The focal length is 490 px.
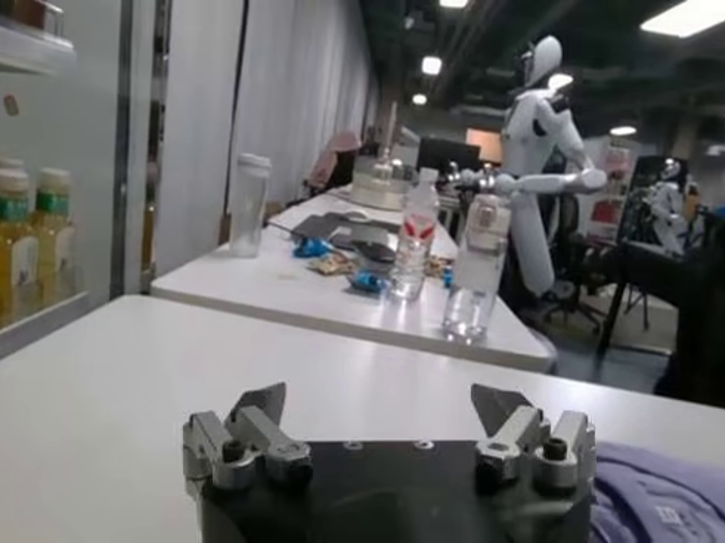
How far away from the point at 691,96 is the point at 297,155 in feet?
15.457

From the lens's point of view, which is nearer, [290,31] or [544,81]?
[544,81]

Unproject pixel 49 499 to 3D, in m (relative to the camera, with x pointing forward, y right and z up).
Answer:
(0.286, -0.190, -0.138)

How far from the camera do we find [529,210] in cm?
221.4

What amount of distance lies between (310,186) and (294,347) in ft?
15.619

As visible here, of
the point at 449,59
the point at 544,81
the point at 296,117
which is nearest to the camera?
the point at 544,81

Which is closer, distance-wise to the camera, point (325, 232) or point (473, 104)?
point (325, 232)

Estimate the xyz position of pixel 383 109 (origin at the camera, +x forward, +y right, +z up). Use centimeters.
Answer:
(637.4, 26.2, 209.9)

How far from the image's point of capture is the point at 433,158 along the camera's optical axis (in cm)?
446.0

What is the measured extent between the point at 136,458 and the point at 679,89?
280.85 inches

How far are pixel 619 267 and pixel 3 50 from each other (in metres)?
3.055

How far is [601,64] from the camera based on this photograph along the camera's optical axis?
5981 millimetres

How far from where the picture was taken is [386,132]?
6.389m

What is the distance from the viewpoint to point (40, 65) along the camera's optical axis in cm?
63.1

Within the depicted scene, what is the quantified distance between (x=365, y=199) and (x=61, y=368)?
75.93 inches

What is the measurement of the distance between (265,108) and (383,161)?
1696 mm

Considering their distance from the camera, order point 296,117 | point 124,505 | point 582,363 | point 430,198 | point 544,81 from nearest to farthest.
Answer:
point 124,505
point 430,198
point 544,81
point 582,363
point 296,117

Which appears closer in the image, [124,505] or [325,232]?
[124,505]

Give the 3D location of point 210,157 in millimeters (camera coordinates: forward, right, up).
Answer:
(2745, -865, 648)

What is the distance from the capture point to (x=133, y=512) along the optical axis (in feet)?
0.945

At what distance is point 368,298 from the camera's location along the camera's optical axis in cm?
81.3

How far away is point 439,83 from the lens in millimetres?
6178

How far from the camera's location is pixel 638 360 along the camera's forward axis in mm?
3269
